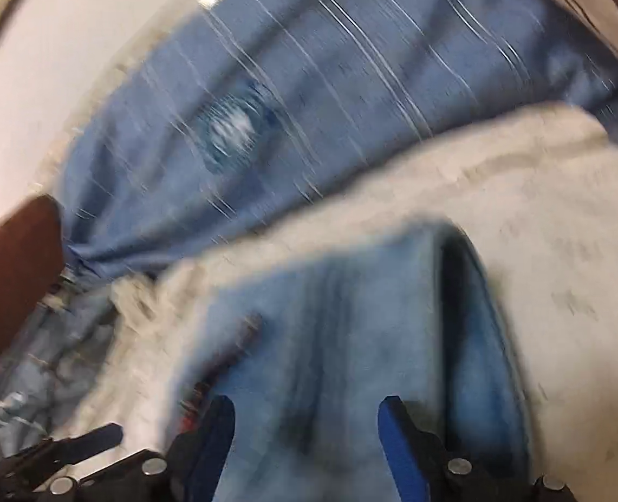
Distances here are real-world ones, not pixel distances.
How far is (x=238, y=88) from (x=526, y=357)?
1.704 feet

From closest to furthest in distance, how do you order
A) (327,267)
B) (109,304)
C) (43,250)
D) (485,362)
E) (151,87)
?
(485,362)
(327,267)
(151,87)
(109,304)
(43,250)

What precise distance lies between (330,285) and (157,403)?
0.262 meters

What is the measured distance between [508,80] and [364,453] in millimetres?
418

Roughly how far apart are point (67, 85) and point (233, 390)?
1.120 m

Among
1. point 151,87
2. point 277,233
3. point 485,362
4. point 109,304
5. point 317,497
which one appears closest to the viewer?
point 317,497

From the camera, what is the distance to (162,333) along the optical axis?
17.78 inches

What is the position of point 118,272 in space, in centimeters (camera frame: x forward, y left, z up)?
(58.5, 37.8, -2.8)

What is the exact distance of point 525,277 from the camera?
0.552 ft

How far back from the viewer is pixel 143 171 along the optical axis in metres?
0.576

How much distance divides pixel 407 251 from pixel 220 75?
1.538 feet

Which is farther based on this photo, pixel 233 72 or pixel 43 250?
pixel 43 250

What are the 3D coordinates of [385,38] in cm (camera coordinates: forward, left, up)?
(39.2, -10.5, 30.6)

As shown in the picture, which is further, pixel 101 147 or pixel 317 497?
pixel 101 147

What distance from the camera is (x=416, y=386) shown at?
118 millimetres

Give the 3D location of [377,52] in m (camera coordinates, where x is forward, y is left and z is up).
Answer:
(0.402, -0.094, 0.285)

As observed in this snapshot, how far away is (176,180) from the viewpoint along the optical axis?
0.550m

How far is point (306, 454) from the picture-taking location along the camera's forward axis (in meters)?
0.120

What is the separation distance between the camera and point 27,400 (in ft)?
1.210

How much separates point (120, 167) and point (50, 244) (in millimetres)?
628

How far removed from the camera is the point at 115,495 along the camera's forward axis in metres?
0.055

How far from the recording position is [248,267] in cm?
44.1

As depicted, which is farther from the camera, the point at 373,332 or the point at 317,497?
the point at 373,332
